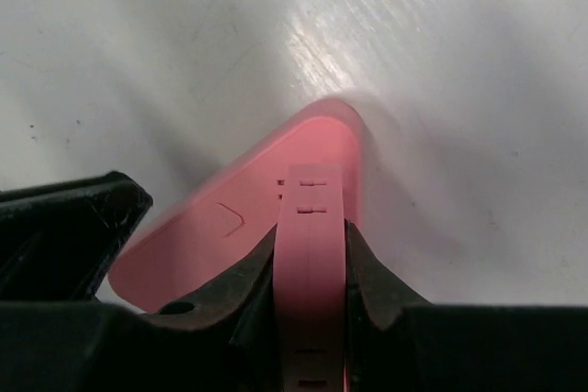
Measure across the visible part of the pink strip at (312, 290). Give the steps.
Real span: about 1.5 cm
Edge pixels: (274, 290), (343, 290)
Span in pixels = 343 - 274 = 69 px
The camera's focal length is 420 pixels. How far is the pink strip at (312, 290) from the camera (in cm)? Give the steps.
Depth = focal length * real span / span in pixels = 420 * 1.5 / 69 = 9.1 cm
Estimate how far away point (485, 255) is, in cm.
19.2
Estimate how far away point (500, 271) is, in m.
0.193
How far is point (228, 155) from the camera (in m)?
0.209
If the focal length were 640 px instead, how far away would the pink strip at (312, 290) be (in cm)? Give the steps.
Depth = focal length * real span / span in pixels = 640 * 1.5 / 69 = 13.9 cm
